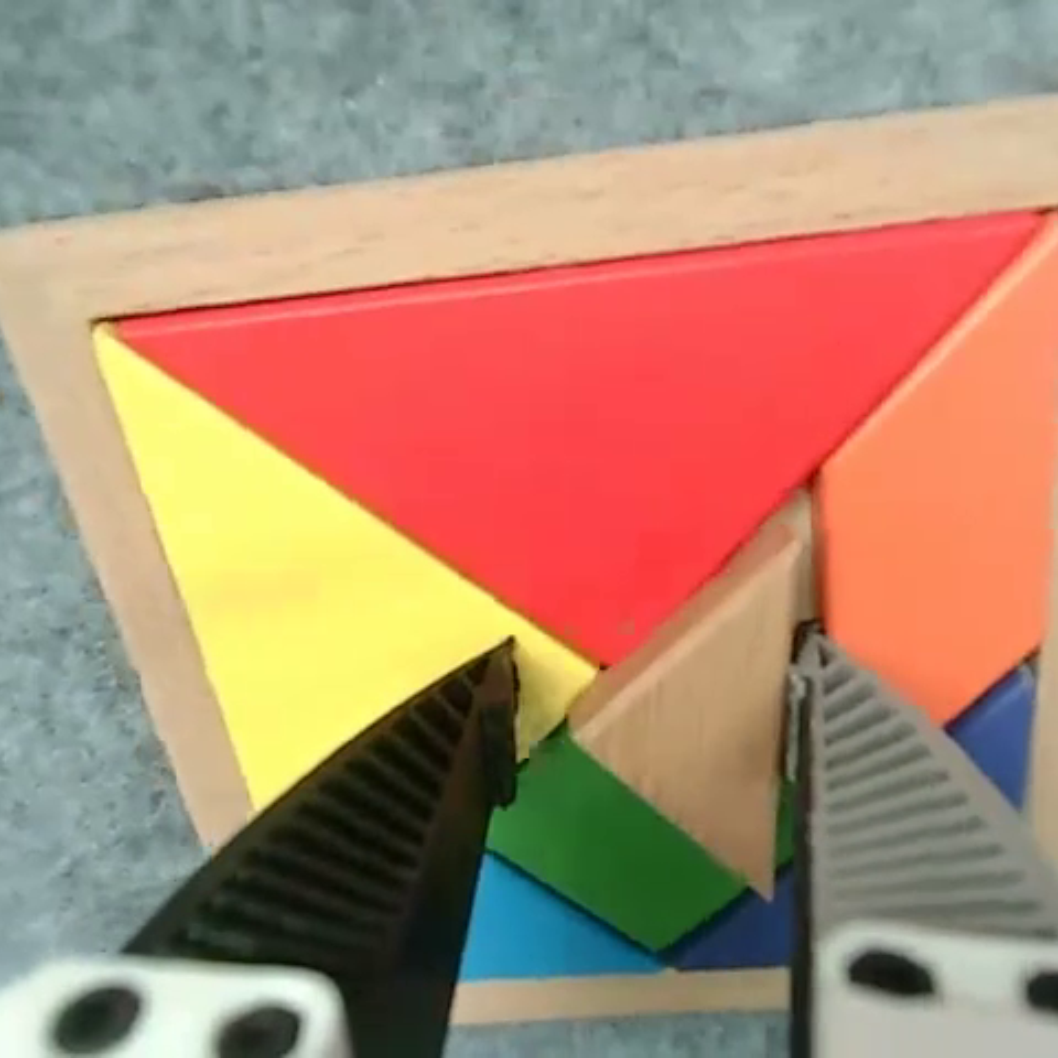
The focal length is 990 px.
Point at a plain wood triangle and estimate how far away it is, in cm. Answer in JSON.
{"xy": [684, 721], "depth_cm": 11.3}
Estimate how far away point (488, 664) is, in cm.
11.3
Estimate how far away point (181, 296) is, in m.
0.099
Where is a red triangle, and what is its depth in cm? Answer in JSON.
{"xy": [580, 430], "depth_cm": 10.3}
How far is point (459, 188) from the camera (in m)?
0.094
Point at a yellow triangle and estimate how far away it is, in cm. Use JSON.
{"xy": [322, 616], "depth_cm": 11.5}
